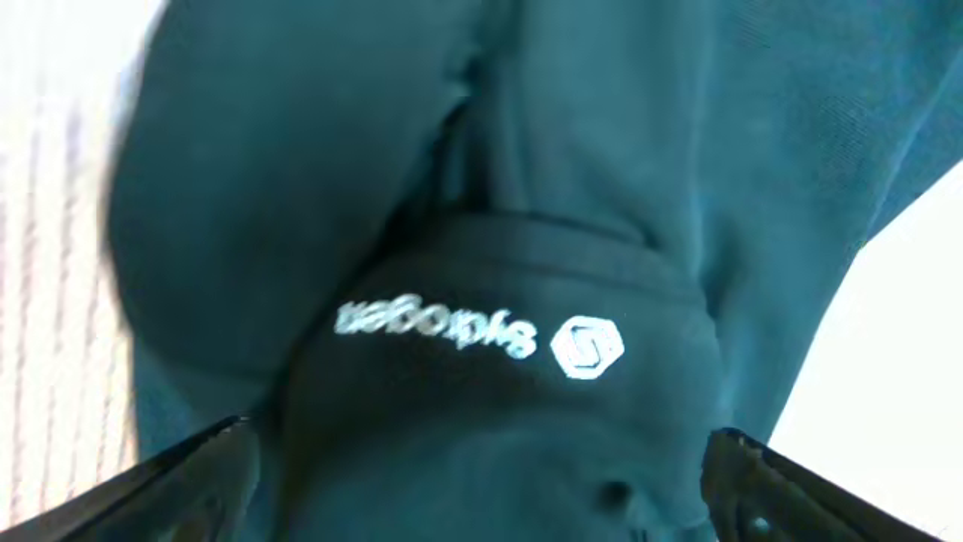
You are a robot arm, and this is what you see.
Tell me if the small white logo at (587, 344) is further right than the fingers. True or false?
True
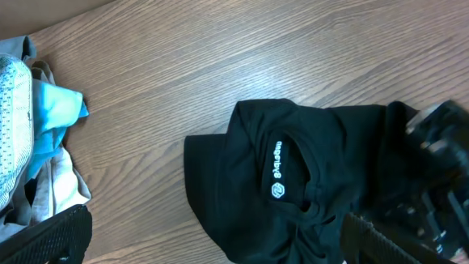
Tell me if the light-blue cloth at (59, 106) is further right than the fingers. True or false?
False
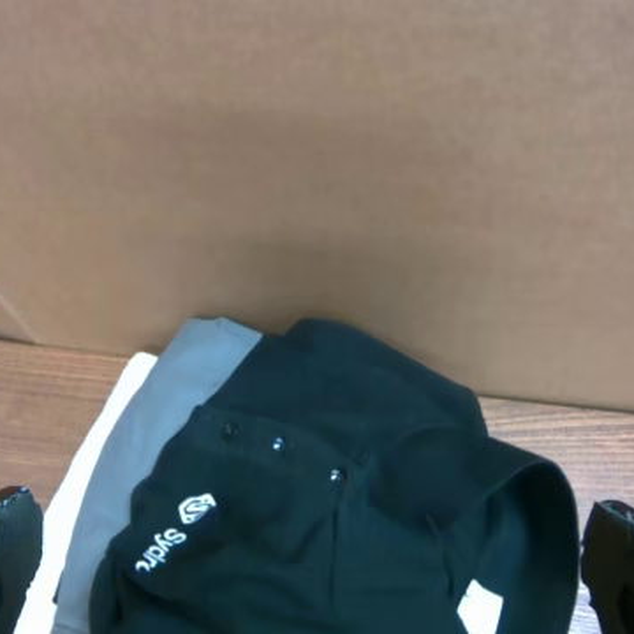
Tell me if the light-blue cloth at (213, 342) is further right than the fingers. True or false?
False
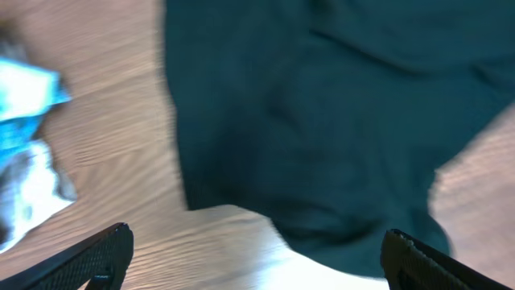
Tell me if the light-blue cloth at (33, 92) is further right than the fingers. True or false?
False
